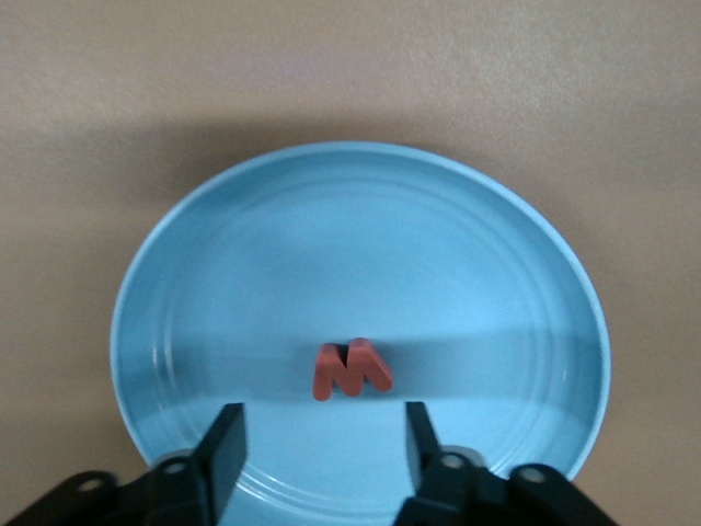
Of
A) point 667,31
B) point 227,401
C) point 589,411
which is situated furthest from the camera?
point 227,401

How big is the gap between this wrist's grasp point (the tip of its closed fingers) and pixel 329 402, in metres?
0.029

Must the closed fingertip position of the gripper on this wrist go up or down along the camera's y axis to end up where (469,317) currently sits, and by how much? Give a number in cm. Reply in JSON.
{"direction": "up", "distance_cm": 3.8}

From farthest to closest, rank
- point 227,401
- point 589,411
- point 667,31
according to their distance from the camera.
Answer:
point 227,401, point 589,411, point 667,31

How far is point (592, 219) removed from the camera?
164 mm

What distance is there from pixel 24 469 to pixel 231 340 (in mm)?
148

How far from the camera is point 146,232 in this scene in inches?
6.99

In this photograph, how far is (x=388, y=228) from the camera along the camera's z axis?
0.543 feet

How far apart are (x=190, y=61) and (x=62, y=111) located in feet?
0.183

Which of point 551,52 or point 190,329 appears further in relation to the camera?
point 190,329

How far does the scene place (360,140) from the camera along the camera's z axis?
0.161m

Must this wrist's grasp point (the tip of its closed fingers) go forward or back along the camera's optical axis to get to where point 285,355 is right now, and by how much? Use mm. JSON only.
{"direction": "forward", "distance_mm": 23}

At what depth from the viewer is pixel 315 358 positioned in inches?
7.16

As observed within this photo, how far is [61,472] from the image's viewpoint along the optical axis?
0.223m

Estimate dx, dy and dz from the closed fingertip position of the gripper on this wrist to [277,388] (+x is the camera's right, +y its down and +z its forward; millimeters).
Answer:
(-23, -4, 28)

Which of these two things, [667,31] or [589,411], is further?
[589,411]

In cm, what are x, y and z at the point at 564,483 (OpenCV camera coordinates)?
(5.1, 5.3, 10.2)

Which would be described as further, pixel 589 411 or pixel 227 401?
pixel 227 401

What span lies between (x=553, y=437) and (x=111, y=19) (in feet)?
0.777

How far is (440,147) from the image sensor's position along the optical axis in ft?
0.523

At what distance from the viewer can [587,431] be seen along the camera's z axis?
0.166 m

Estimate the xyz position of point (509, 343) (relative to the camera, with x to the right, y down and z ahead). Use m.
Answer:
(0.065, 0.033, 0.175)

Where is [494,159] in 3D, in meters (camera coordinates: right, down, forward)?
(0.053, -0.040, 0.159)

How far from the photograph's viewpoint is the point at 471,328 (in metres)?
0.176

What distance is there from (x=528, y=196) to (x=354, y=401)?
0.115 m

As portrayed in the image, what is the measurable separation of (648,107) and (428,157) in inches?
3.34

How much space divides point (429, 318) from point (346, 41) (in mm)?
111
